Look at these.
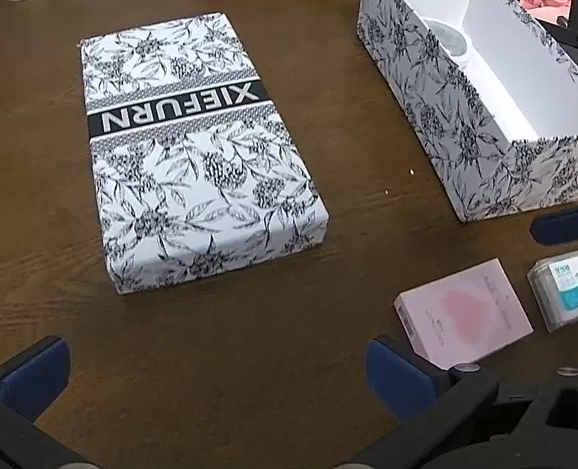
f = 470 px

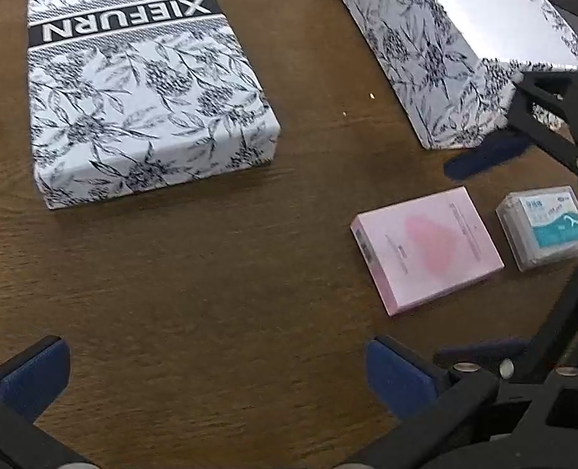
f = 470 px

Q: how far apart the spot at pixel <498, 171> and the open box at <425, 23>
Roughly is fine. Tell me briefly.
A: Roughly 14 centimeters in a straight line.
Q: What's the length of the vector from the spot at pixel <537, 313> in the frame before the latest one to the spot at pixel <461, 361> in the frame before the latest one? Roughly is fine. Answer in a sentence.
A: My estimate is 10 centimeters.
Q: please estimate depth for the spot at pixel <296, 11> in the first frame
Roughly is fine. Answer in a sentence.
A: The camera is 54 centimeters from the spot at pixel <296, 11> in the first frame.
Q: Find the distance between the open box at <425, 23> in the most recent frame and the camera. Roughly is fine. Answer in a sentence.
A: That's 32 centimeters.
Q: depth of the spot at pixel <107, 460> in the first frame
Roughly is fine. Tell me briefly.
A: Approximately 26 centimeters.
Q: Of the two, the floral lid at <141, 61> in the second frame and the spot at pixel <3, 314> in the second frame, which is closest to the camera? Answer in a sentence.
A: The spot at pixel <3, 314> in the second frame is nearer.
